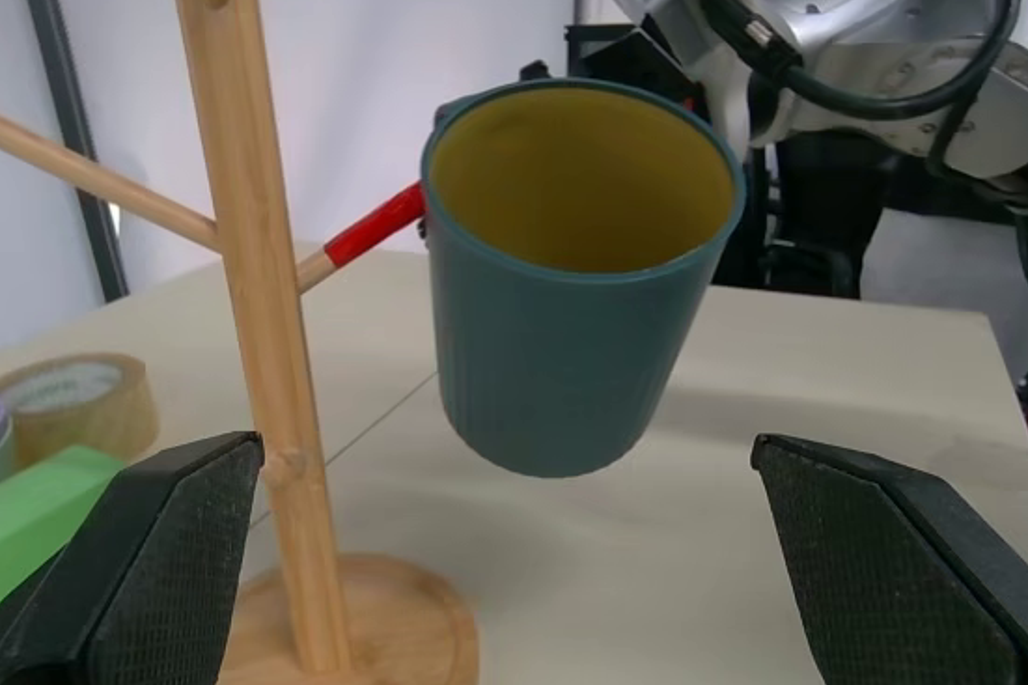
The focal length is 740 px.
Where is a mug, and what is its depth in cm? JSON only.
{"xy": [575, 290], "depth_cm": 18.5}
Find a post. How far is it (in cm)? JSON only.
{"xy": [263, 308], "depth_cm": 22.6}
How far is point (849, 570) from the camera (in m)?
0.079
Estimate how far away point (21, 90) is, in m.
0.849
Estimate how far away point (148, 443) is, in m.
0.486
